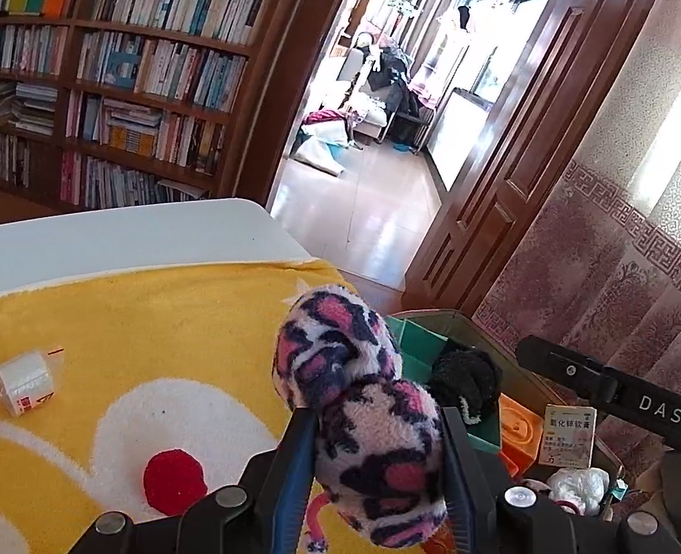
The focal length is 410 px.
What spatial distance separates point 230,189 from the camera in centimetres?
156.4

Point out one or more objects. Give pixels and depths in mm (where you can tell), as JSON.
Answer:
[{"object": "yellow towel", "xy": [36, 511]}, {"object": "pink leopard plush toy", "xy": [364, 410], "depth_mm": 104}]

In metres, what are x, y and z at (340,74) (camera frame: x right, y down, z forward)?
(-0.034, -2.027, 3.743)

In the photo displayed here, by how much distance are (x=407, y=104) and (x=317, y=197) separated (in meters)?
2.361

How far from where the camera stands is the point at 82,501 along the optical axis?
0.642 feet

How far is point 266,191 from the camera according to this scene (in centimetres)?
166.2

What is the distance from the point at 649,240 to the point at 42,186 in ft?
6.937

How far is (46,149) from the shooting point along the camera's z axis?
137.4cm

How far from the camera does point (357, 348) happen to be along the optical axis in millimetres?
123

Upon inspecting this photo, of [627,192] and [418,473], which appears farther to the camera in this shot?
[627,192]

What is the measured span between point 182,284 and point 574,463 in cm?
40.4

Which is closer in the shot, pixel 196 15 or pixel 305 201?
pixel 196 15

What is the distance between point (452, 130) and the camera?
3992 millimetres

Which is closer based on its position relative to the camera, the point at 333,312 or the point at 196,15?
the point at 333,312

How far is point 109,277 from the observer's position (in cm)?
37.6

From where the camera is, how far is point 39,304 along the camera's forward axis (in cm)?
31.4

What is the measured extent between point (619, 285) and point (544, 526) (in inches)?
26.30

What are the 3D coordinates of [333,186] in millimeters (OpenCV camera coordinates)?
(-52, -634, 2835)
